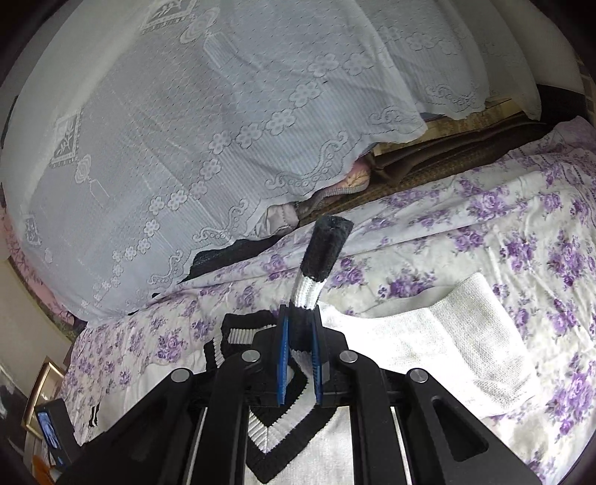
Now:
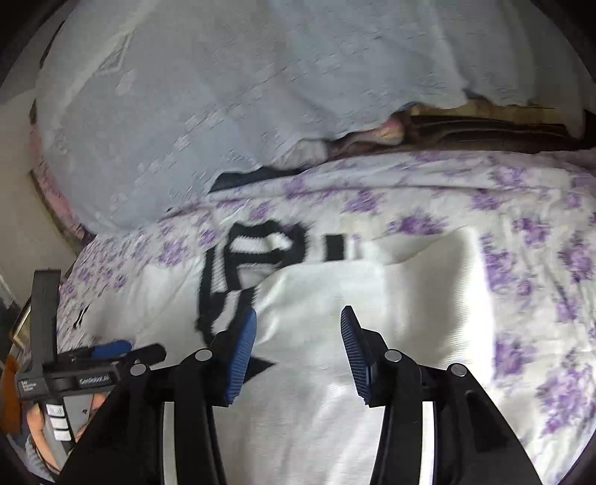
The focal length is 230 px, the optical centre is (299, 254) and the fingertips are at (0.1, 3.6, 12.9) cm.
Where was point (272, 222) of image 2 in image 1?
[263, 311]
